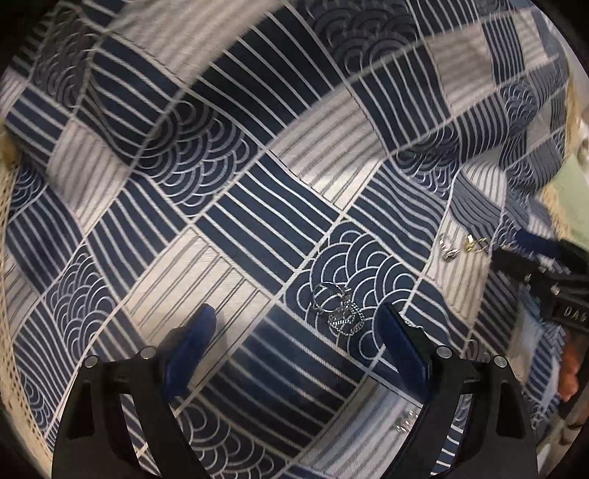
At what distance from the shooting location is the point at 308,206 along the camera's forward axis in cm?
15.2

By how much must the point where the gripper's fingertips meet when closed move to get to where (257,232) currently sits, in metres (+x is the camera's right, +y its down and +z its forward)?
(-0.022, -0.043, 0.011)

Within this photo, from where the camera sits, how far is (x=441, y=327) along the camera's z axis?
130 mm

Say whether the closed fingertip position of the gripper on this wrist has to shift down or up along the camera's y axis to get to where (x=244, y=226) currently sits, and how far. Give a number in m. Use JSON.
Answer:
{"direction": "up", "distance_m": 0.047}

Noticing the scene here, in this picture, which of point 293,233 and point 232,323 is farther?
point 293,233

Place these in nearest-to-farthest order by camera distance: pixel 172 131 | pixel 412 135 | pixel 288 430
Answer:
pixel 288 430 < pixel 172 131 < pixel 412 135

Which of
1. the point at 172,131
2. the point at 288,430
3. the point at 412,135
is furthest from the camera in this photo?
the point at 412,135

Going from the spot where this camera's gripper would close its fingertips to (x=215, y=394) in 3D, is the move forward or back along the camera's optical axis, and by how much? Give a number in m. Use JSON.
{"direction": "back", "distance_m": 0.028}

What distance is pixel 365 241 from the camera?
147 millimetres

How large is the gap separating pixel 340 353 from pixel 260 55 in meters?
0.18

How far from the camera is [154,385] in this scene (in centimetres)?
5.2

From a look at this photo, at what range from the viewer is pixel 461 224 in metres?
0.16

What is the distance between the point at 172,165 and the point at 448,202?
233 mm

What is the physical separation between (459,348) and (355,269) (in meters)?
0.11

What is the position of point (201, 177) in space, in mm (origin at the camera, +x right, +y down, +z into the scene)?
(-65, -48, 146)

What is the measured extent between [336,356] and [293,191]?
11.1 cm

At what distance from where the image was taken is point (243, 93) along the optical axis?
0.375 ft

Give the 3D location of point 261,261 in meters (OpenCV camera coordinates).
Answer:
(-0.019, 0.010, 0.135)

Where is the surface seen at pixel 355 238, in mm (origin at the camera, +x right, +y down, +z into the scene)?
(41, -4, 147)

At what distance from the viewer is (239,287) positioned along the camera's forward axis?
0.13 meters

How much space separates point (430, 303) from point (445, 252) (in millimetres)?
46

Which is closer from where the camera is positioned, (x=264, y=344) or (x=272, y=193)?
(x=264, y=344)

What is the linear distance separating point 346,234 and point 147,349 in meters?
0.13

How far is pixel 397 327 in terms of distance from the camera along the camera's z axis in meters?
0.09

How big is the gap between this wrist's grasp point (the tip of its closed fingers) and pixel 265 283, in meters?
0.02

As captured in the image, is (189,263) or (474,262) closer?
(189,263)

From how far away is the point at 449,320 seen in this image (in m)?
0.13
